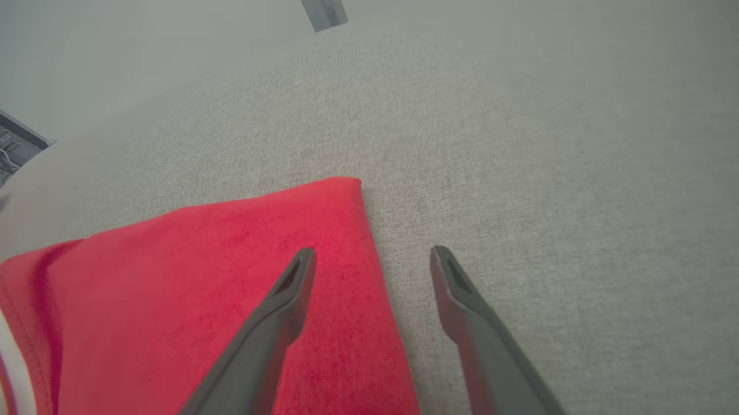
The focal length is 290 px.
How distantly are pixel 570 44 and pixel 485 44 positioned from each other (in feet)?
0.185

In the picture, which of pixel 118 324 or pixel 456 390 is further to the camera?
pixel 118 324

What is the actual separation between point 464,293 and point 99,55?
90.0 centimetres

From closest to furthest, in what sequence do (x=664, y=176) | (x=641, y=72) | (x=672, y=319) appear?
1. (x=672, y=319)
2. (x=664, y=176)
3. (x=641, y=72)

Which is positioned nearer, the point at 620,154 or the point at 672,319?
the point at 672,319

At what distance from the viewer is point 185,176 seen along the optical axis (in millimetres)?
228

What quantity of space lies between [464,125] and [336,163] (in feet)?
0.272

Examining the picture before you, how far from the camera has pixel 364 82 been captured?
228 mm

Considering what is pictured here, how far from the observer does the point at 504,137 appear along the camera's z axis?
0.529 ft

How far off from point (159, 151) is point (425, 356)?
29.4 cm

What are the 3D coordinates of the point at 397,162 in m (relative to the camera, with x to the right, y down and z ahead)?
(0.018, -0.026, 0.172)

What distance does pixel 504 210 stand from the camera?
141 mm

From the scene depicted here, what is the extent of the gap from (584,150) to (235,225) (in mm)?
194

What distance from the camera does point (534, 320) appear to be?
117 millimetres

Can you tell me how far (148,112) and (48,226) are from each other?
165 mm

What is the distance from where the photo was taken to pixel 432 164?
164 millimetres

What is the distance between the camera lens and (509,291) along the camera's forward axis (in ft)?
0.408

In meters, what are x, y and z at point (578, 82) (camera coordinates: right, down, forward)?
(0.128, -0.075, 0.169)

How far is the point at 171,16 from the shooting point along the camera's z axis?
54.6 centimetres

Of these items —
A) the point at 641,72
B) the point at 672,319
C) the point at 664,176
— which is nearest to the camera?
the point at 672,319

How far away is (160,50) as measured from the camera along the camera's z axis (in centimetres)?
60.5

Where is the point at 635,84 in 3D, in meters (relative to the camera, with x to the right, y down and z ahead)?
(0.155, -0.070, 0.158)

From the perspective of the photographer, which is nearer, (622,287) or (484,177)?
(622,287)
